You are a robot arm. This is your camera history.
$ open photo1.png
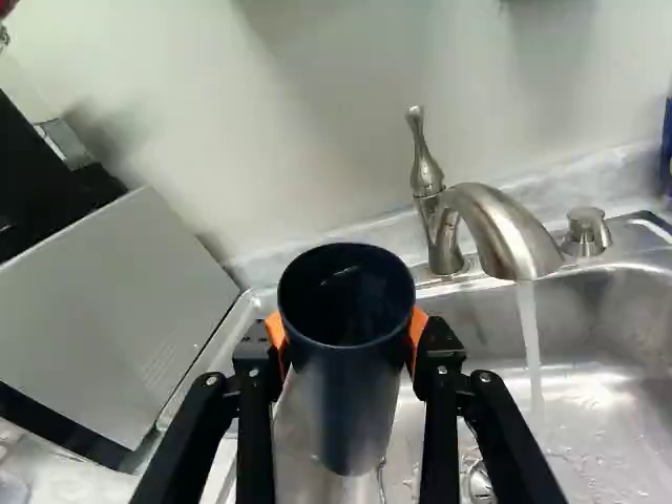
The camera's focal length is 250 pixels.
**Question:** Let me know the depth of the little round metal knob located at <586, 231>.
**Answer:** Its depth is about 34.9 centimetres.

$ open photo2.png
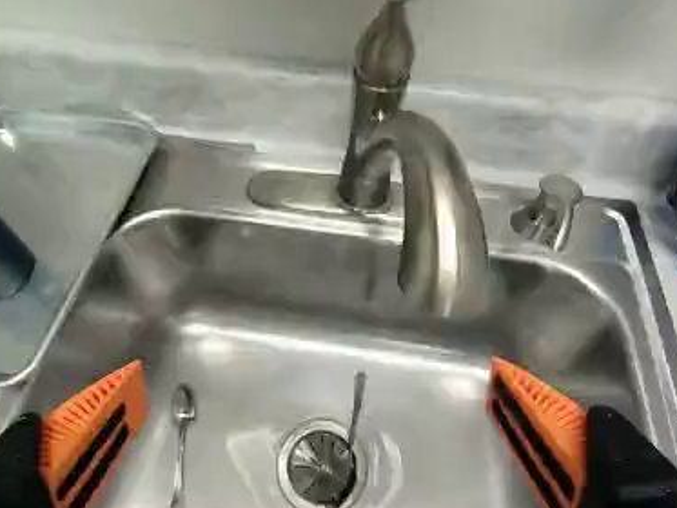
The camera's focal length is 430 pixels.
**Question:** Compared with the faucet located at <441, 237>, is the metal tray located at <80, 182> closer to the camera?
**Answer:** no

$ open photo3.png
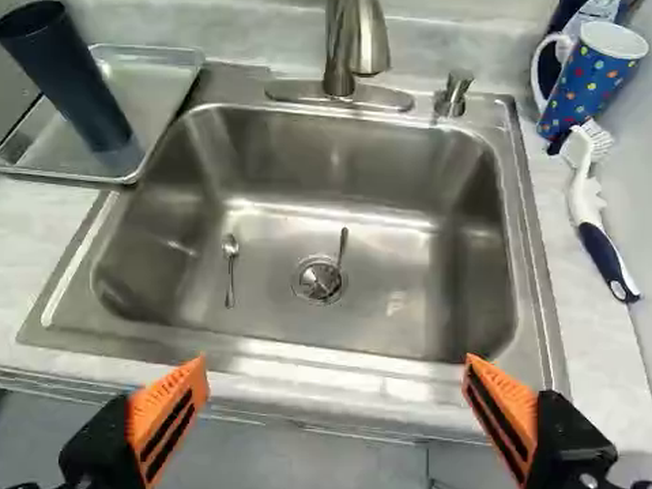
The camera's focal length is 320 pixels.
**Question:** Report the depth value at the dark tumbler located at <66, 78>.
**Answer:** Maybe 44.0 centimetres.

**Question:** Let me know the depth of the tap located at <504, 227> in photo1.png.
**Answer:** Approximately 18.6 centimetres.

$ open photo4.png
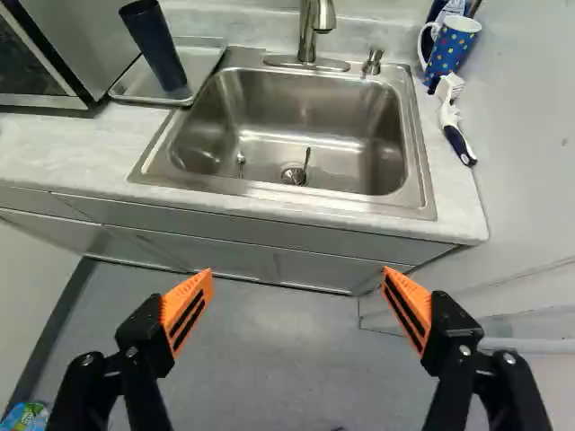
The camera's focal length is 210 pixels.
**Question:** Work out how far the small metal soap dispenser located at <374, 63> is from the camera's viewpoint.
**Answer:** I'd estimate 60.1 centimetres.

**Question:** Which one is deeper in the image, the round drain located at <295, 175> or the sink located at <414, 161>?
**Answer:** The round drain is further away.

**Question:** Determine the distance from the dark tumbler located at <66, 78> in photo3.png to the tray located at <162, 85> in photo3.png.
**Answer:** Best guess: 20.6 centimetres.

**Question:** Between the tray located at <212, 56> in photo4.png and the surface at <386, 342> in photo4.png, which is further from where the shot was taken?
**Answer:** The farther one is the surface at <386, 342> in photo4.png.

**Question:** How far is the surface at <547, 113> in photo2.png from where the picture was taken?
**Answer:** About 47.6 centimetres from the camera.

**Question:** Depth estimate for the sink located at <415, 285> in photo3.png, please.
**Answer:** Looks like 62.5 centimetres.

